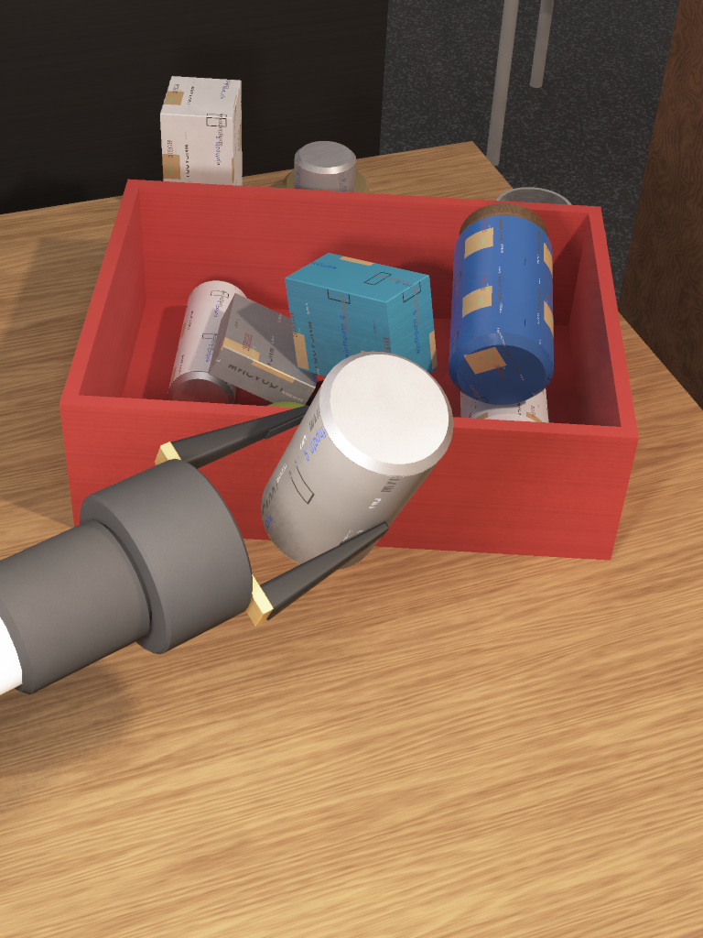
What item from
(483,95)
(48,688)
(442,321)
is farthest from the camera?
(483,95)

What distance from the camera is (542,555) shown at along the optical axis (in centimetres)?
106.7

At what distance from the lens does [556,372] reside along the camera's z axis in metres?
1.230

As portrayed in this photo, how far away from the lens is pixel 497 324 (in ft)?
3.390

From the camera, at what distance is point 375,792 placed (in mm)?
905

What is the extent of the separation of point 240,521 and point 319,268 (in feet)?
0.654

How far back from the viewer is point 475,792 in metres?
0.908

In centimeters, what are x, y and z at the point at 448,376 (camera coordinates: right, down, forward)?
(8.3, -7.8, 121.9)

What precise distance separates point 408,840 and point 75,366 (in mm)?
404

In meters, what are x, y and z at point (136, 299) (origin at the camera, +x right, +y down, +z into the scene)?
(-0.184, -0.145, 1.228)

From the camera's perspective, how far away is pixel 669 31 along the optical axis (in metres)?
3.533

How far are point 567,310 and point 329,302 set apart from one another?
0.300m

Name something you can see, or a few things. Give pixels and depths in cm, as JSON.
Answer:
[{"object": "box", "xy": [202, 131], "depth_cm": 129.7}, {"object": "jar", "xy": [502, 306], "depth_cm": 104.5}]

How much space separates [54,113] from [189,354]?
62.0 centimetres

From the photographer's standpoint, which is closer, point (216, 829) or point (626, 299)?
point (216, 829)

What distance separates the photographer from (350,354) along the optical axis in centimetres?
106.7

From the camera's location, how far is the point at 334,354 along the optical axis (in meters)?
1.078

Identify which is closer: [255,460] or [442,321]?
[255,460]
